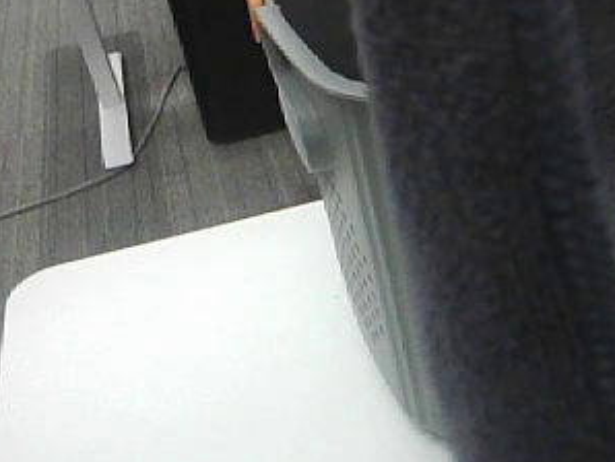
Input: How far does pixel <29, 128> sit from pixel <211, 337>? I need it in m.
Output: 1.78 metres
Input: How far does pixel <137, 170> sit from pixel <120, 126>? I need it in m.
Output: 0.16 metres
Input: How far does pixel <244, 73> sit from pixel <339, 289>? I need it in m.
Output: 1.49 metres
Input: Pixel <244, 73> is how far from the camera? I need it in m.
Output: 2.04 metres
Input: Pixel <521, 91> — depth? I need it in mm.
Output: 90 millimetres
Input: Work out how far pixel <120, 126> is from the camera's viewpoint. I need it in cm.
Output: 216 centimetres
